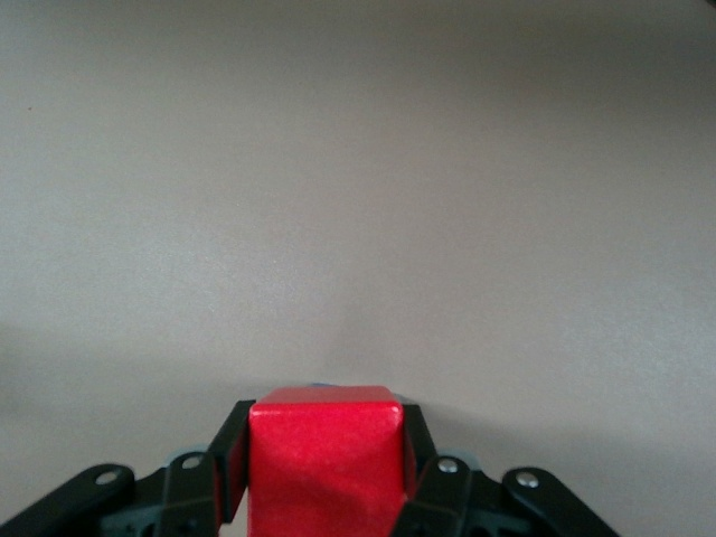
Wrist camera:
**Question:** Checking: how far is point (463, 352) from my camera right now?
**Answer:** Approx. 23.9 centimeters.

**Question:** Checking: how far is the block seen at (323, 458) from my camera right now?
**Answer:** Approx. 14.0 centimeters.

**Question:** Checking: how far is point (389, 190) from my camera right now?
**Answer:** Approx. 26.0 centimeters.

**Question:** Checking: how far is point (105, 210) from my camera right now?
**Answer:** Approx. 26.9 centimeters.

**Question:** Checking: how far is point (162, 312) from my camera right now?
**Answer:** Approx. 25.4 centimeters.

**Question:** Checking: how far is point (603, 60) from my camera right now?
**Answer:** Approx. 26.8 centimeters.

